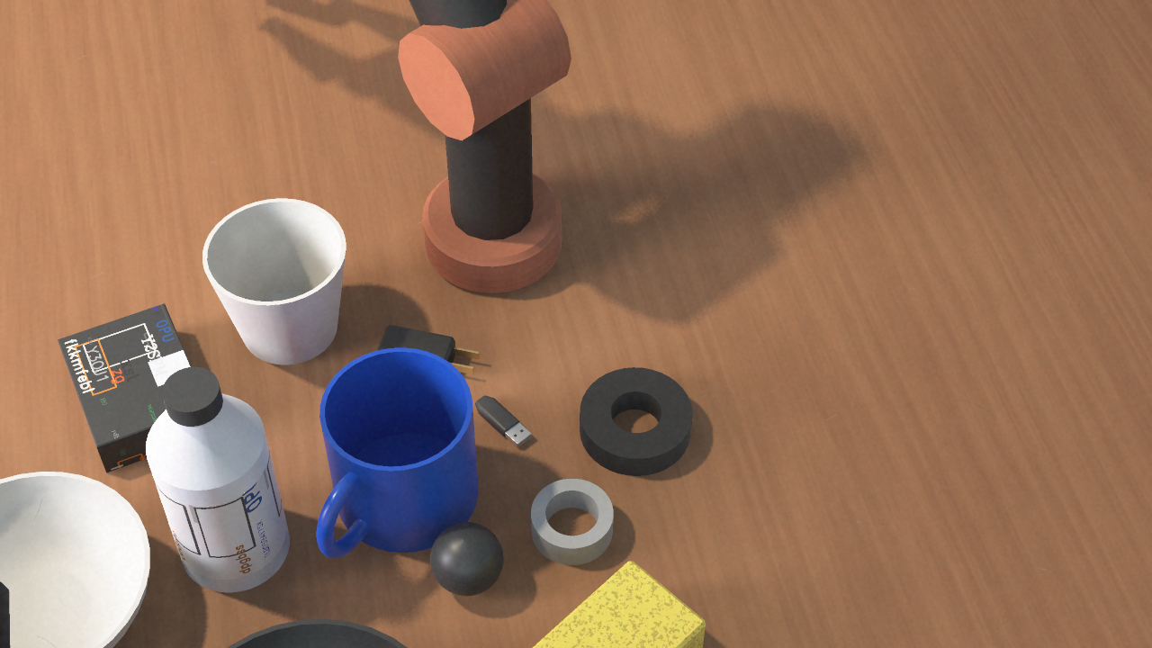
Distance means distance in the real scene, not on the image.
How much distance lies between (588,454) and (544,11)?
0.274m

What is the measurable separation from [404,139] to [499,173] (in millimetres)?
179

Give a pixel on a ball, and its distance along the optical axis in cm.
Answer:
[466,559], 95.9 cm

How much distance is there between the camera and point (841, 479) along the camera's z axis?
1.043m

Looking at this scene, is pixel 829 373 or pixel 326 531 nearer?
pixel 326 531

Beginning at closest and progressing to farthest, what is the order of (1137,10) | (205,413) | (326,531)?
(205,413), (326,531), (1137,10)

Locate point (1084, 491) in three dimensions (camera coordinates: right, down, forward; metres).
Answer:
(0.314, 0.104, 1.038)

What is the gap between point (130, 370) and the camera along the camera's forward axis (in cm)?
105.6

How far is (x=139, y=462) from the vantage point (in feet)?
3.437

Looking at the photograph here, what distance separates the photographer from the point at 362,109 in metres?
1.248

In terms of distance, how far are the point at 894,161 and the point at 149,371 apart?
1.785ft

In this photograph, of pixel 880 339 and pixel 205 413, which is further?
pixel 880 339

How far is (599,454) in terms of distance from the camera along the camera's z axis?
1.040m

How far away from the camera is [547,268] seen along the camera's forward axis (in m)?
1.140

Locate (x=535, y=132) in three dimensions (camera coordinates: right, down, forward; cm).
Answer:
(-3.0, -14.0, 123.3)

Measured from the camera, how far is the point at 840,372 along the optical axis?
3.594 feet

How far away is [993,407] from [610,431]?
0.249 m

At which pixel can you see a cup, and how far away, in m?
(279, 269), 1.118 m

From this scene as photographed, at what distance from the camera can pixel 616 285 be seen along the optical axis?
1141 mm
